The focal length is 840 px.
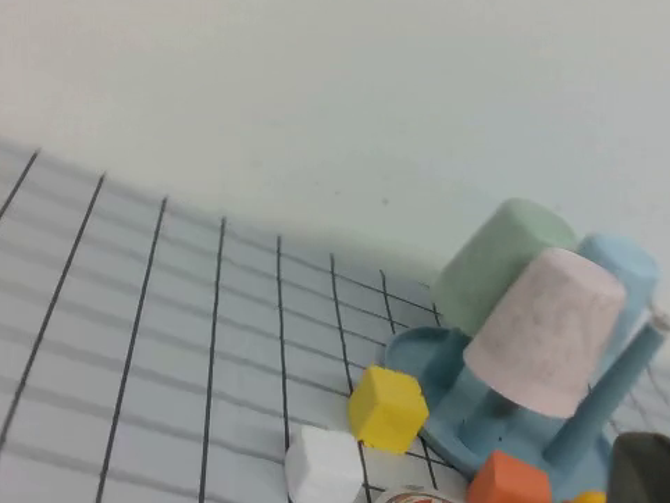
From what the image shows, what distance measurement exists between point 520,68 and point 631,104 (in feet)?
0.33

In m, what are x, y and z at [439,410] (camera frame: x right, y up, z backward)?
(0.069, -0.105, -0.552)

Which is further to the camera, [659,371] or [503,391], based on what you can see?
[659,371]

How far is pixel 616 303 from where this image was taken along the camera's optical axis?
1.588 feet

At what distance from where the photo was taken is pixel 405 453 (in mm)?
500

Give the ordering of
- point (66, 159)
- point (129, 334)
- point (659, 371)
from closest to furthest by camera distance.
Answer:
point (129, 334) → point (66, 159) → point (659, 371)

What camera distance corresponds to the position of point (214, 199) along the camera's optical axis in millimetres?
648

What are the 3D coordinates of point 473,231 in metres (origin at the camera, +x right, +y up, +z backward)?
(0.115, 0.017, -0.701)

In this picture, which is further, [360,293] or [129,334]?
[360,293]

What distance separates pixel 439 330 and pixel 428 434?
4.93 inches

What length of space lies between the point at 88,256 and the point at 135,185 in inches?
4.63

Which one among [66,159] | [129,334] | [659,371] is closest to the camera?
[129,334]

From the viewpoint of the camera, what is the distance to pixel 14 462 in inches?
14.47

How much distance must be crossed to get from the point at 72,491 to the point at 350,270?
0.35 metres

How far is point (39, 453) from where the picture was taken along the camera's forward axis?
37.8cm

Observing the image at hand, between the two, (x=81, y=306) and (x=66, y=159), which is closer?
(x=81, y=306)

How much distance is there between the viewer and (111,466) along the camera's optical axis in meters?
0.39

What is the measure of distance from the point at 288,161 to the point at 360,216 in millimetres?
77

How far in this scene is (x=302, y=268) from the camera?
0.64 metres

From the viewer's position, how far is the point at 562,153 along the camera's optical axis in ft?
2.23

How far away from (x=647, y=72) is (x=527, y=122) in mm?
98

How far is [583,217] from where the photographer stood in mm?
715

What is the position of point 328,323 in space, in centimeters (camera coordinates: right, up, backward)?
(-0.4, -5.0, -59.2)
